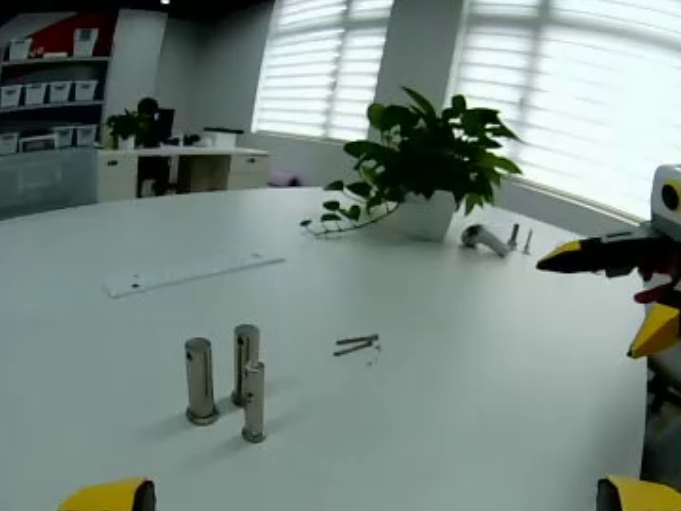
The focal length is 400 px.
By my estimate, the metal pins located at 200,383 are 26.0 cm from the camera.
Of the pair pixel 85,464 and the plant located at 427,153, the one farther out is the plant located at 427,153.
Pixel 332,498 has a depth from the camera of 21.7 cm.
Measured from the camera, pixel 261,310 is 46.4 cm away.
The camera sees pixel 451,266 at a depth of 75.7 cm.
The range from the camera to pixel 261,230 is 80.2 cm.
